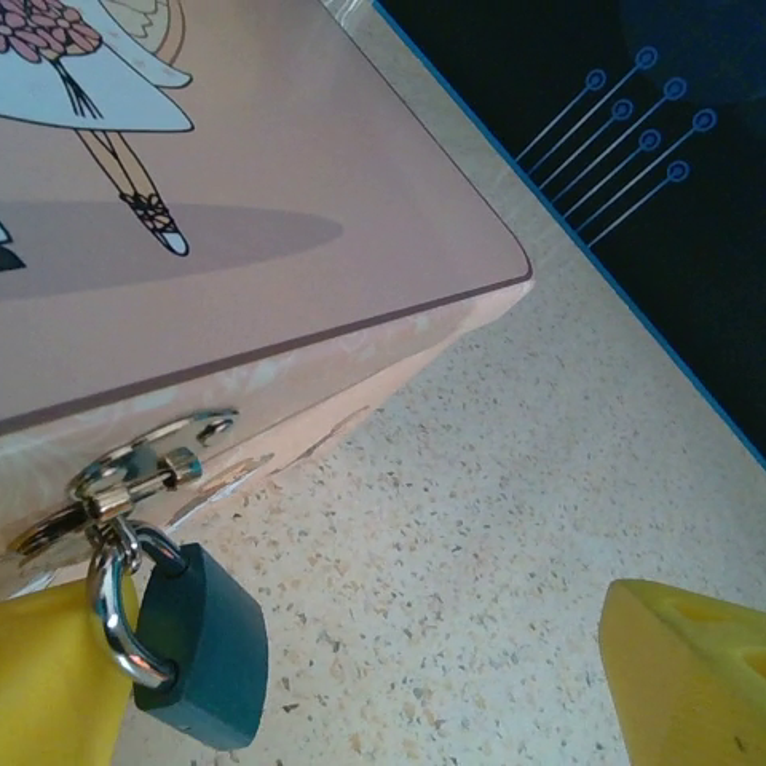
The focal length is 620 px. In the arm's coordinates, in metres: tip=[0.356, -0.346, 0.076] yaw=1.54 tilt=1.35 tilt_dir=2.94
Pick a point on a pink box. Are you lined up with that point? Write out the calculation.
Pink box: at (169, 240)
Where the gripper would land if it went straight down: (187, 721)
Error right in the picture ≈ -0.050 m
Error up in the picture ≈ 0.025 m
Picture right, in the arm's axes = (cos(yaw), sin(yaw)) = (cos(1.54), sin(1.54)) = (0.031, 1.000)
Picture up, in the arm's axes = (-sin(yaw), cos(yaw)) = (-1.000, 0.031)
Move = error right * picture right + error up * picture up = -0.050 * (0.031, 1.000) + 0.025 * (-1.000, 0.031) = (-0.027, -0.049) m
Goal = tip + move = (0.356, -0.346) + (-0.027, -0.049) = (0.329, -0.395) m
Distance to move = sqrt((-0.027)^2 + (-0.049)^2) = 0.056 m
Lined up (within 0.02 m)? 0.056 >= 0.02, so no
